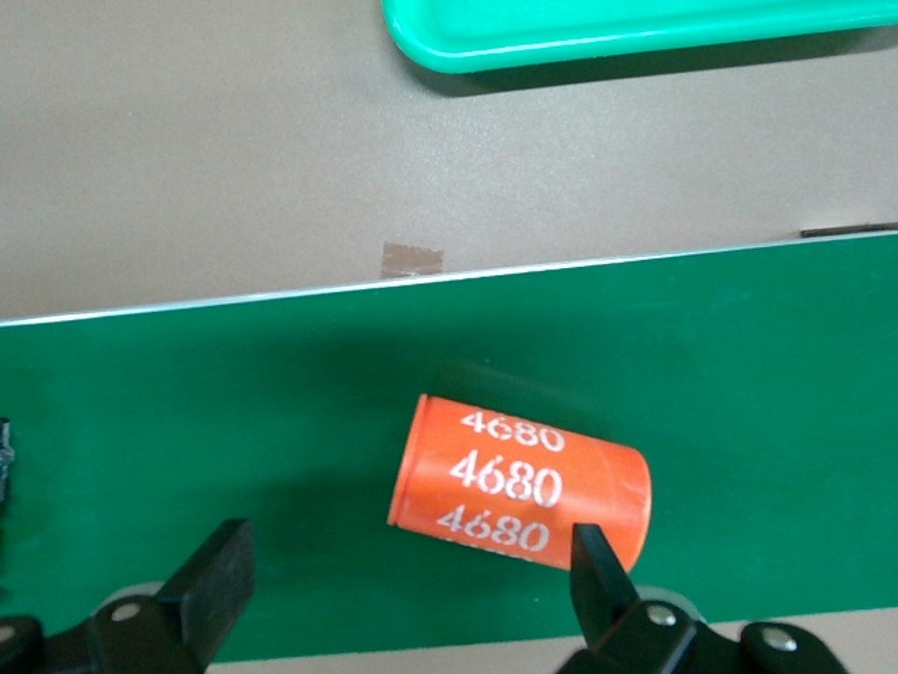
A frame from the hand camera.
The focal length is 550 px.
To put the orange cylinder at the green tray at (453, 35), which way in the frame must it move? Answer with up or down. up
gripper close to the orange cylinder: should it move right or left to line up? right
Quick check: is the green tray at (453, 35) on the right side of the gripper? yes
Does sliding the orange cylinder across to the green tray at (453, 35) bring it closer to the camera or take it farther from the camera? farther
